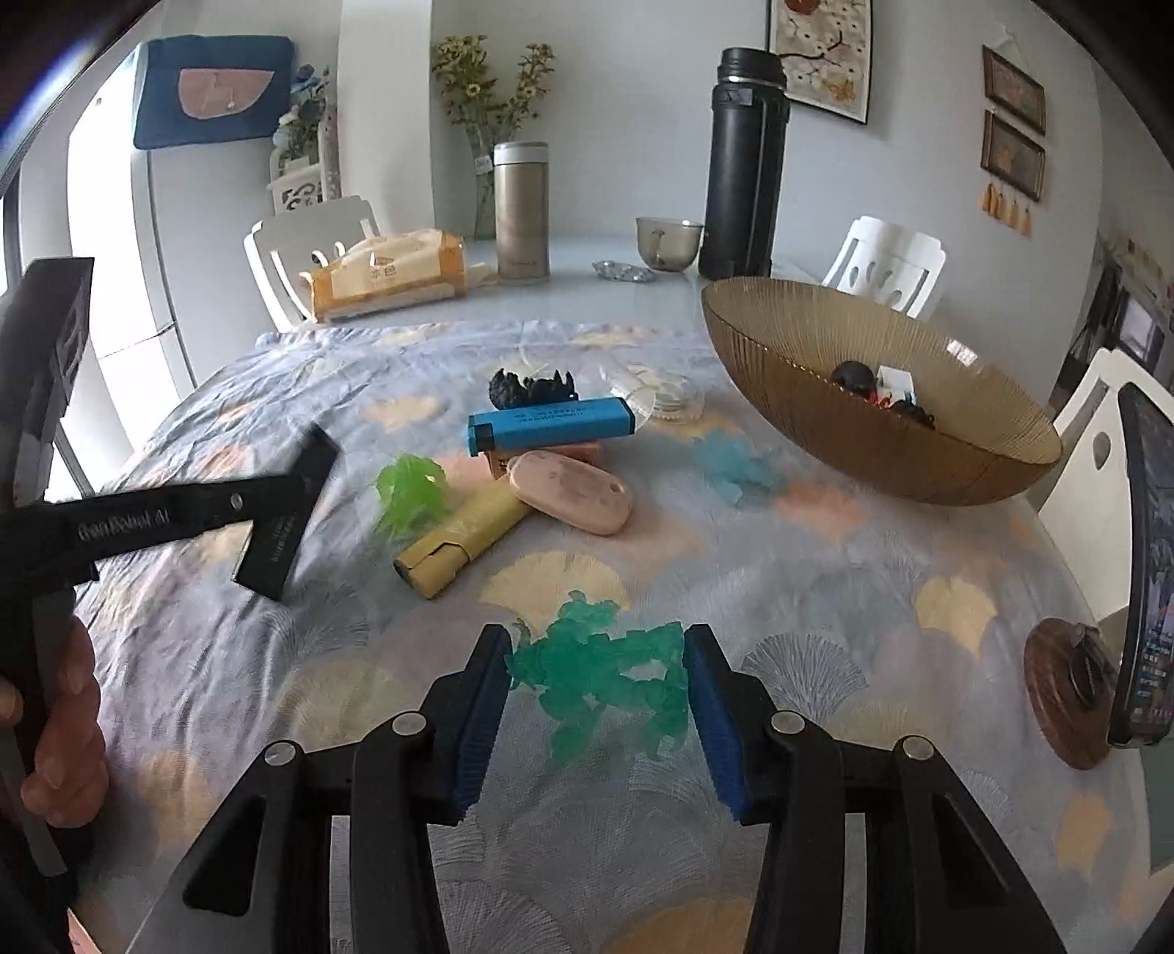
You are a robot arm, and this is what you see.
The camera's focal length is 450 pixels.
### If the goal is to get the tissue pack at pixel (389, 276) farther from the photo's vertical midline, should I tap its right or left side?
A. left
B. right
B.

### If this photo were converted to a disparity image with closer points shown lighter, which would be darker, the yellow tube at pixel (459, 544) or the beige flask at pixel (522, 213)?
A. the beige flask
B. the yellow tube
A.

